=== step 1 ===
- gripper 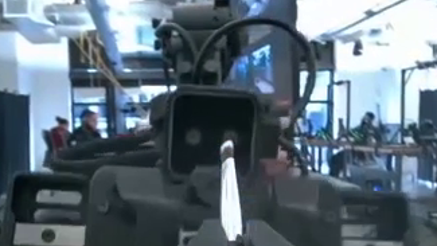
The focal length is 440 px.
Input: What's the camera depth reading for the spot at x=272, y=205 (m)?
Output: 0.18 m, roughly.
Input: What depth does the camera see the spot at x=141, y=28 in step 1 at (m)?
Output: I'd say 4.85 m.
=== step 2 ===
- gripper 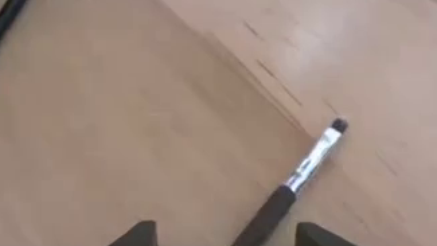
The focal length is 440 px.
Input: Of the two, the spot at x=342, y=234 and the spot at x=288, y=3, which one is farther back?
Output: The spot at x=288, y=3 is more distant.
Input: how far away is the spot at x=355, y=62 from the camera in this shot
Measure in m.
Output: Maybe 0.17 m.
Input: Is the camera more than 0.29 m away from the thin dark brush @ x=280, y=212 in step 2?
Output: No
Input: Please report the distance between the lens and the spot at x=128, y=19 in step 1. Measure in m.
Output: About 4.84 m.
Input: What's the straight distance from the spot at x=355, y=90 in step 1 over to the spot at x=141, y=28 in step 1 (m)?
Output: Estimated: 2.48 m.
